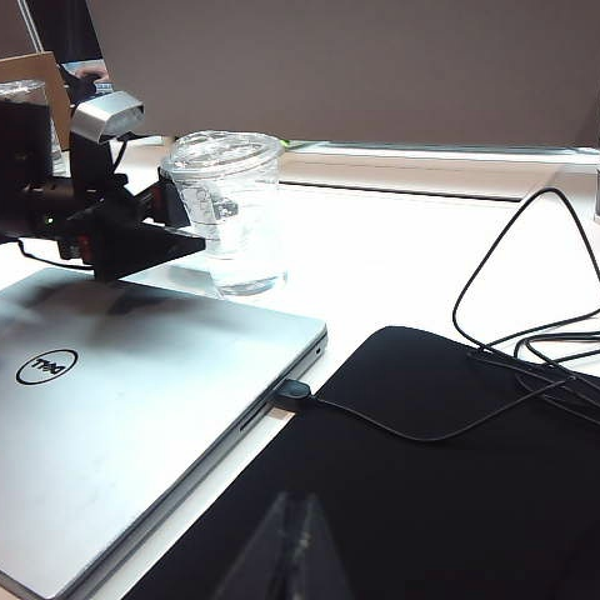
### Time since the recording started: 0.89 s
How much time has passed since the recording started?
0.89 s have passed since the recording started.

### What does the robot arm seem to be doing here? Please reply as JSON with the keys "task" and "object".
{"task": "reaching for or gripping an object on the table", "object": "clear plastic cup"}

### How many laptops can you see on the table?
There is one laptop on the table.

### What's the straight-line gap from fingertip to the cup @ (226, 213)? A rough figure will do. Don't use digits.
thirty-seven centimetres

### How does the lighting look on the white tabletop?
Very bright and overexposed

